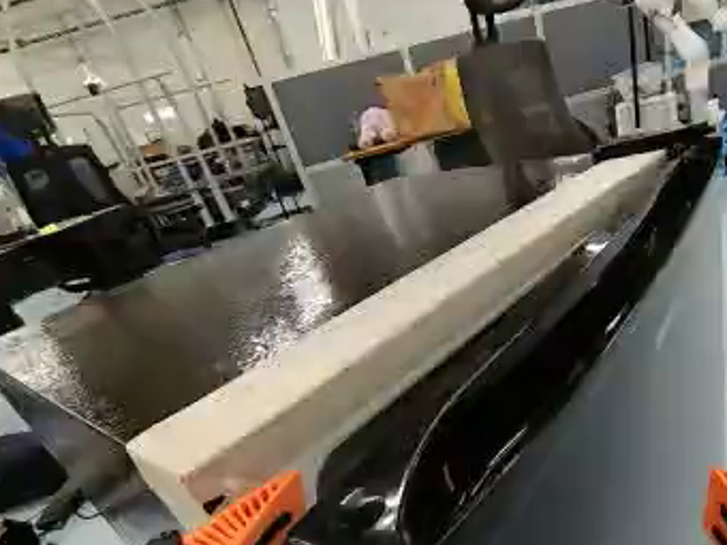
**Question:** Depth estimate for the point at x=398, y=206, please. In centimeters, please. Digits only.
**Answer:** 48.7

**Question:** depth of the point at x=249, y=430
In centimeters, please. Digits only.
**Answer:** 17.9

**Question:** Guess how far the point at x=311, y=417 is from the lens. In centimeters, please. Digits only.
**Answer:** 19.2

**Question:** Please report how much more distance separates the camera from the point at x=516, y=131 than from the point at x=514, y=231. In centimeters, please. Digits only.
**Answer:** 125.2

